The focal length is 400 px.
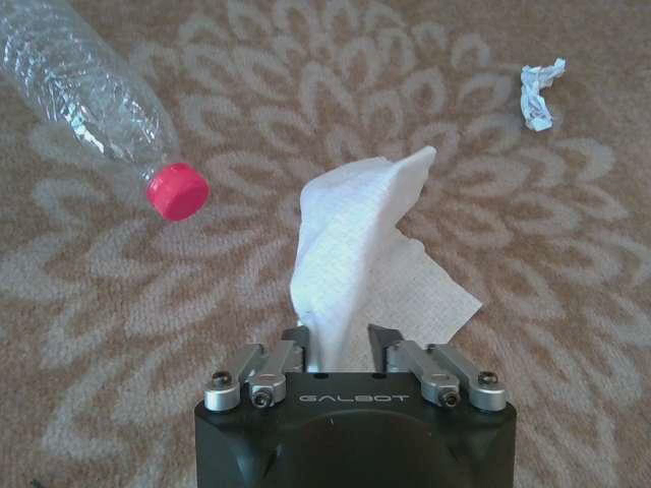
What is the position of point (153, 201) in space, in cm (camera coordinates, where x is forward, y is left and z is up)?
(22.2, 9.4, 2.6)

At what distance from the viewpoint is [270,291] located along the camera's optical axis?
0.815 ft

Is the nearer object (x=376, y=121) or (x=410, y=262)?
(x=410, y=262)

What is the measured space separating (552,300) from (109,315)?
0.29m

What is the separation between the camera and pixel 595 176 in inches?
12.86

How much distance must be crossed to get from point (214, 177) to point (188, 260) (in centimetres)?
6.2

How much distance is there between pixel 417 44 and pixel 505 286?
23.1 centimetres

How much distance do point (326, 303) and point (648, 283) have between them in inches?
10.11

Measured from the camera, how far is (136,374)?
21.8cm

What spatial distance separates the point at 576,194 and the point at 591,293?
0.274 feet

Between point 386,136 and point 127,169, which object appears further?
point 386,136

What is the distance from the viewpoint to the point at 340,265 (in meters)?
0.20

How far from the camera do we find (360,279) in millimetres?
198

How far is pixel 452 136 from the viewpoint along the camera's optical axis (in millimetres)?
320

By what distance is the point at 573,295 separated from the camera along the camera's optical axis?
0.911 feet

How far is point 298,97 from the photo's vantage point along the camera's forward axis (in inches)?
12.24

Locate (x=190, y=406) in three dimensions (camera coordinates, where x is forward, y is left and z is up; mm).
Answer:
(217, 71, -87)

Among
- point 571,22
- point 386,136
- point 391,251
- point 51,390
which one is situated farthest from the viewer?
point 571,22

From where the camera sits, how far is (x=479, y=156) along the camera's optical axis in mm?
316

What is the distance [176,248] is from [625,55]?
0.47 meters

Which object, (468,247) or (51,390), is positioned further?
(468,247)

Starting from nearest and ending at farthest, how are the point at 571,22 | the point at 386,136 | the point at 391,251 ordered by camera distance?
the point at 391,251 → the point at 386,136 → the point at 571,22

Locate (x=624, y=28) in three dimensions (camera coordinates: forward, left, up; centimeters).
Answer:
(41.5, -31.8, 23.0)
